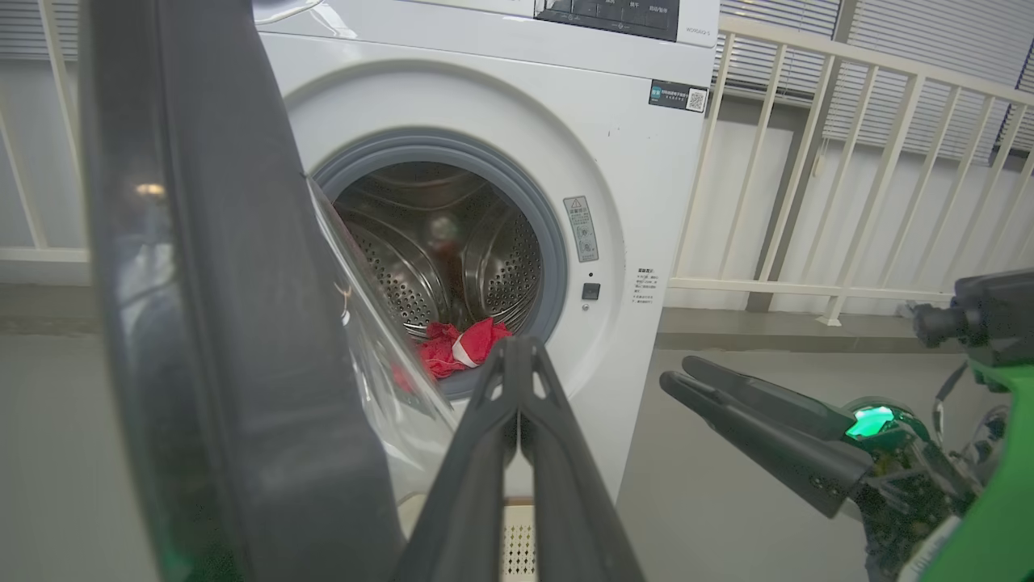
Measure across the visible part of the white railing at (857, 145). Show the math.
Actual size ≈ 87.1 cm
Edges: (824, 295), (879, 53)
Apparent size = √((879 − 824)² + (295 − 53)²) = 248 px
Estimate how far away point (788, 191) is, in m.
1.462
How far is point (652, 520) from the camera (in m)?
0.747
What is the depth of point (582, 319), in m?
0.521
